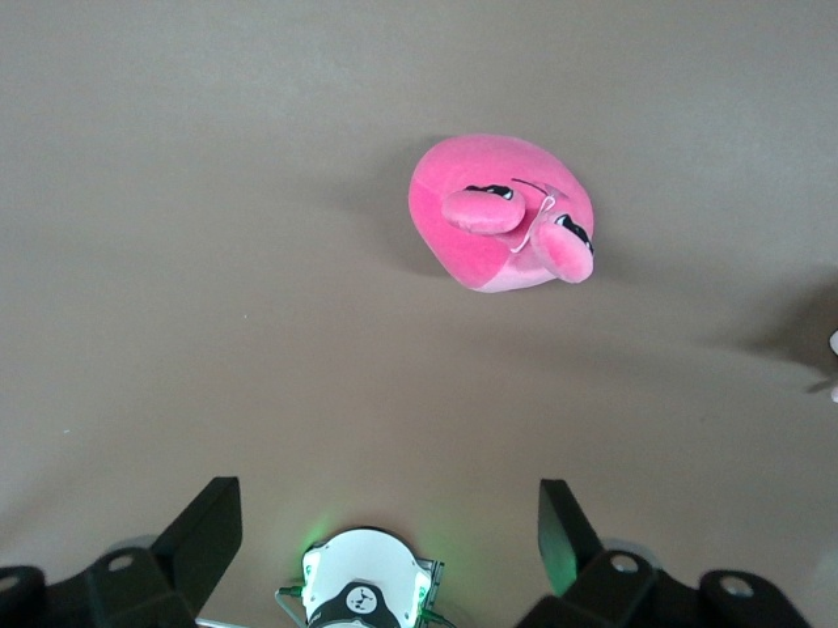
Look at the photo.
### How wide should I open the fingers to get around the pink toy @ (502, 212)?
16.3 cm

### What is the distance between the camera and the pink toy @ (502, 212)?
36.2 cm

